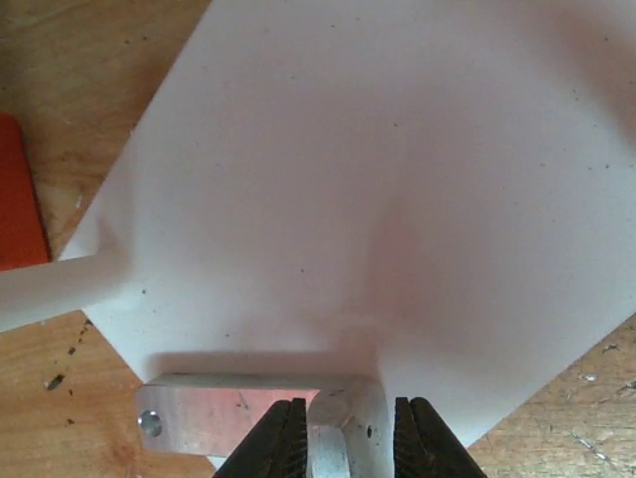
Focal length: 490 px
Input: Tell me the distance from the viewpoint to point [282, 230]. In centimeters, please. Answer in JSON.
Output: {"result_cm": 12.5}
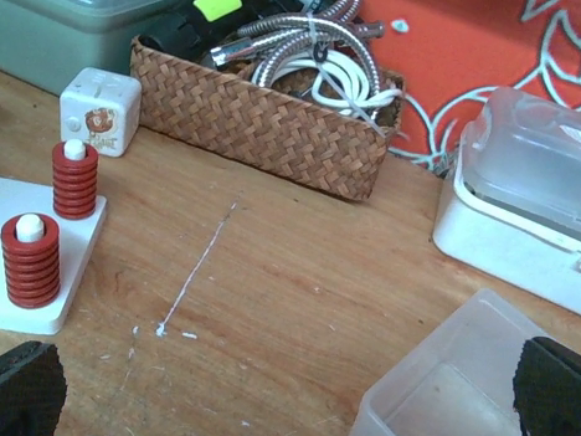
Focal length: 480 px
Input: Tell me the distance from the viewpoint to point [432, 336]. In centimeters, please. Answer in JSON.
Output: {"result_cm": 29.0}
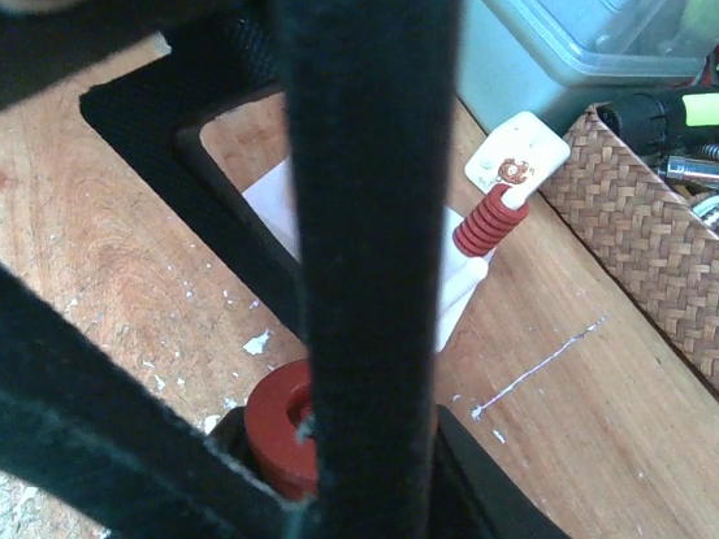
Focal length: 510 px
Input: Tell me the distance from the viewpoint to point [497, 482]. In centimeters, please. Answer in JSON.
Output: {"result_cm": 6.5}
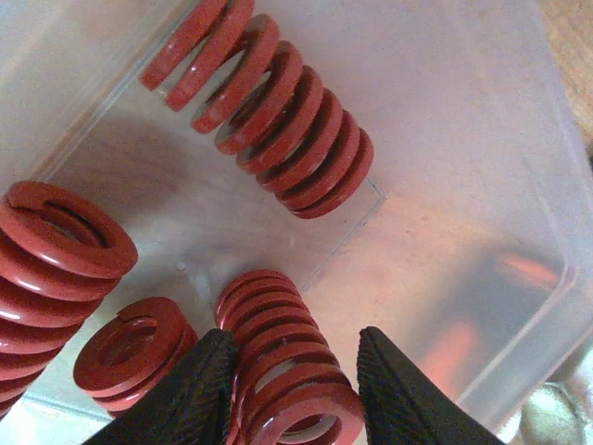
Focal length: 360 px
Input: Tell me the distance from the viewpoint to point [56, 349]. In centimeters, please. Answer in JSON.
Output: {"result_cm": 8.2}
